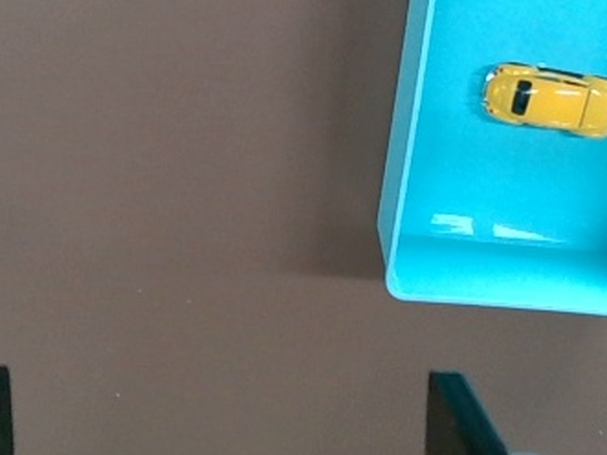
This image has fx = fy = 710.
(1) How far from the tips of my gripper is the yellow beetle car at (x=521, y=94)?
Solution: 42.5 cm
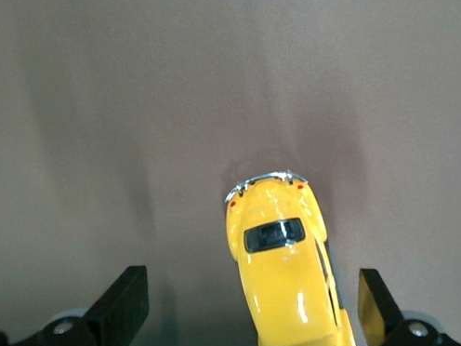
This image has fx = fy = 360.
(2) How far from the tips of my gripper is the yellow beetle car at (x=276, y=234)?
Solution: 2.4 cm
